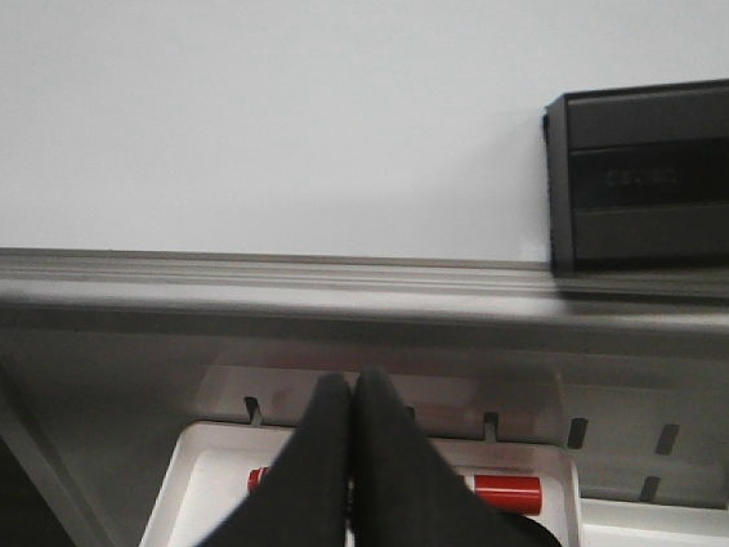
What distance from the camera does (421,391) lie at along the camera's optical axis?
12.49 inches

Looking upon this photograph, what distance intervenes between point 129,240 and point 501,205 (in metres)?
0.133

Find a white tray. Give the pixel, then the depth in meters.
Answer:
[217,467], 0.333 meters

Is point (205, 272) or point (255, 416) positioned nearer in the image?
point (205, 272)

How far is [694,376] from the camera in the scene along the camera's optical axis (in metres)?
0.242

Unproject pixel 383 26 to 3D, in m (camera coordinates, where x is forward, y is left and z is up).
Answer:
(0.211, -0.006, 0.084)

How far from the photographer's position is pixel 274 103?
21.7 centimetres

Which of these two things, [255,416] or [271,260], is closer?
[271,260]

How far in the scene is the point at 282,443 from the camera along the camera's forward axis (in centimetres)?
33.8

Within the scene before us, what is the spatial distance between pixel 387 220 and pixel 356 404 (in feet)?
0.405

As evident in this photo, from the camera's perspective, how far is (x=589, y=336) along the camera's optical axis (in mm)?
197

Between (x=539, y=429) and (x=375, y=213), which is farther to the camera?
(x=539, y=429)

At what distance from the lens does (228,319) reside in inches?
8.60

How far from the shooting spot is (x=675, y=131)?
16.5 centimetres

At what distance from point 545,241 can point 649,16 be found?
0.078m

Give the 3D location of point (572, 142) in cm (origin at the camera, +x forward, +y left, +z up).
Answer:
(16.9, -5.6, 3.5)

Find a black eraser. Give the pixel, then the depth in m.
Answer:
(654, 188), 0.168 m

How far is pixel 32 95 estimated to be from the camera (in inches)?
8.99

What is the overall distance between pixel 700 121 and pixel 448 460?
215mm
